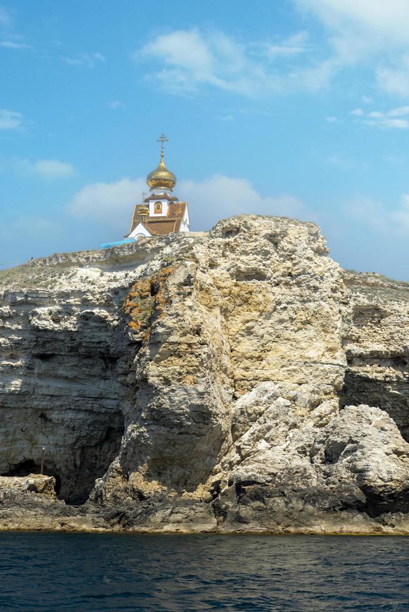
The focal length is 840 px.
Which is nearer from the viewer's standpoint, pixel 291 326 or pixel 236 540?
pixel 236 540

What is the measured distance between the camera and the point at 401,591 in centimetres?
2047

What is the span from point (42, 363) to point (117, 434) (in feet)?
15.9

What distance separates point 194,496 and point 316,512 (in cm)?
480

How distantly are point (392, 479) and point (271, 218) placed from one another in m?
13.5

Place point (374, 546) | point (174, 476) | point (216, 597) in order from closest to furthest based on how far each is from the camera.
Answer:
1. point (216, 597)
2. point (374, 546)
3. point (174, 476)

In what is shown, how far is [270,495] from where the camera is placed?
29.5 m

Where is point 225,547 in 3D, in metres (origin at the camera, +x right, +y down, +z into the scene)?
(0.65, 7.48, 25.92)

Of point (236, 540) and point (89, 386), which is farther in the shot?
point (89, 386)

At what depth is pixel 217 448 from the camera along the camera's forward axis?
32.7 meters

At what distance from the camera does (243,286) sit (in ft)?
119

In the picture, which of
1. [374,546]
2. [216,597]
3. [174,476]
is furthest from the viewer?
[174,476]

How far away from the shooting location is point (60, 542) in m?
27.9

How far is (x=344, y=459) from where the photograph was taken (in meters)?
30.3

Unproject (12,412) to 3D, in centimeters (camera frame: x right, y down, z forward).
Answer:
(-920, 510, 4019)

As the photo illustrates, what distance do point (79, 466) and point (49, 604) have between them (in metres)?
21.2

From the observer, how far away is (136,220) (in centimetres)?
7525

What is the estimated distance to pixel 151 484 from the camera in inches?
1243

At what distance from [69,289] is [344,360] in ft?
41.7

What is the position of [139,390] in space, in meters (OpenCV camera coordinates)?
(-2.59, 3.36, 33.34)

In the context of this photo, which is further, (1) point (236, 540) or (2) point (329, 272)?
(2) point (329, 272)

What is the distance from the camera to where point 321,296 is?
3644 centimetres

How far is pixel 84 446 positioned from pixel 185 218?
38.3 meters
